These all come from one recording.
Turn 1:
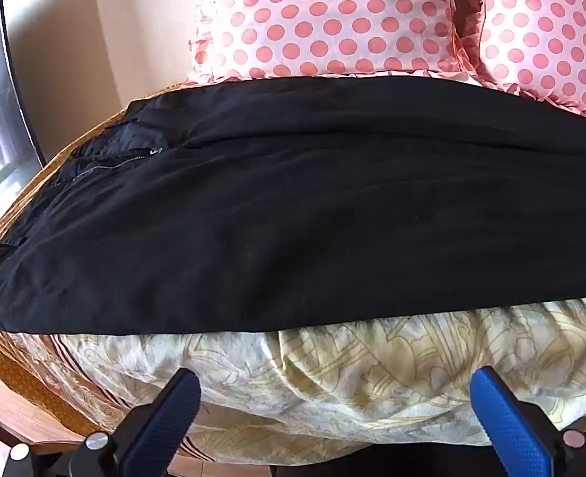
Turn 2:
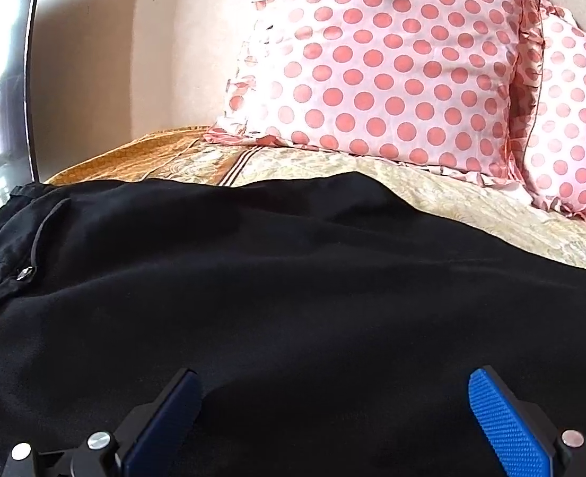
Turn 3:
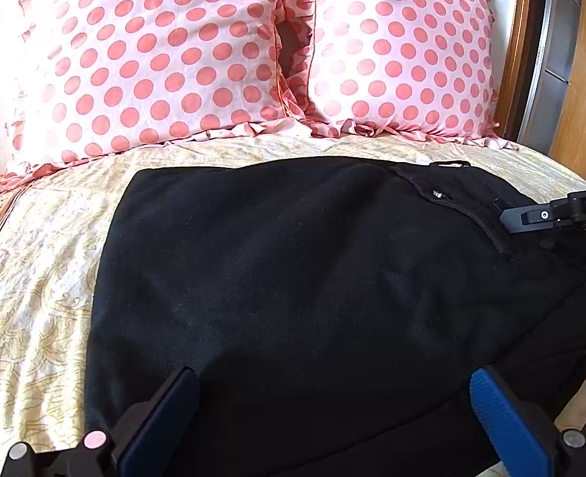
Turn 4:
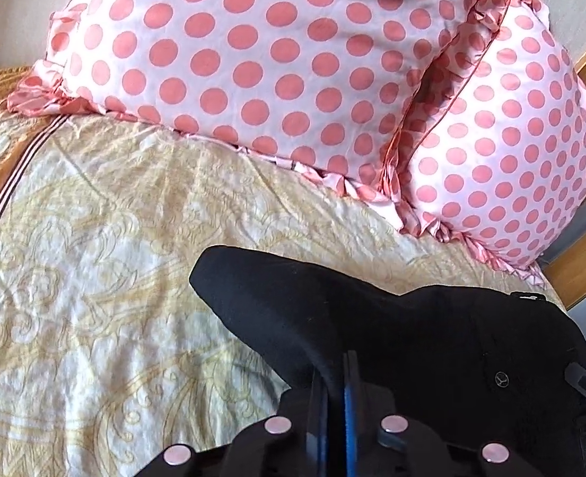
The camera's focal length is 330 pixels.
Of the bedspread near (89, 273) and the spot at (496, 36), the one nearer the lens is the bedspread near (89, 273).
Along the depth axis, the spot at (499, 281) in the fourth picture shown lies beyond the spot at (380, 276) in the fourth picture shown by 0.14 metres.
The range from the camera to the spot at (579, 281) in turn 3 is 0.14 metres.
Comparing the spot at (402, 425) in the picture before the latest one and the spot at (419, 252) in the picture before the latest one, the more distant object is the spot at (419, 252) in the picture before the latest one.
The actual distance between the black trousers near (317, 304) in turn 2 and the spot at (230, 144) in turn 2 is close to 0.37 metres.
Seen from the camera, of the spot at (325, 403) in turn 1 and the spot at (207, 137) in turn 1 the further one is the spot at (207, 137) in turn 1.
